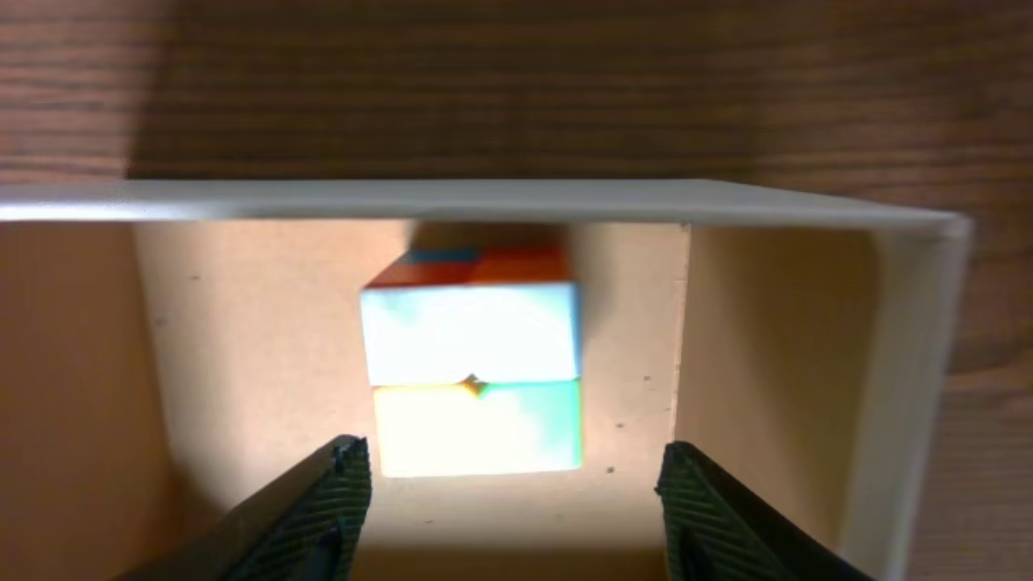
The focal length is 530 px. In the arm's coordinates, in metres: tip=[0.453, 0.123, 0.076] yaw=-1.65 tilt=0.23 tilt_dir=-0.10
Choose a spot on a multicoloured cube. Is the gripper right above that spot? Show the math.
Multicoloured cube: pixel (468, 309)
Spot straight below the gripper: (511, 410)
Offset right in the picture ≈ -0.010 m
Offset up in the picture ≈ 0.024 m
Picture right, in the arm's axes = (cos(yaw), sin(yaw)) = (cos(-1.65), sin(-1.65)) = (-0.079, -0.997)
Picture up, in the arm's axes = (-sin(yaw), cos(yaw)) = (0.997, -0.079)
Move = offset right · picture right + offset up · picture up = -0.010 · (-0.079, -0.997) + 0.024 · (0.997, -0.079) = (0.025, 0.008) m
New position = tip + move = (0.453, 0.123) + (0.025, 0.008) = (0.478, 0.131) m
Length of the move = √(0.025² + 0.008²) = 0.026 m
Lined up (within 0.02 m)? 0.026 ≥ 0.02, so no
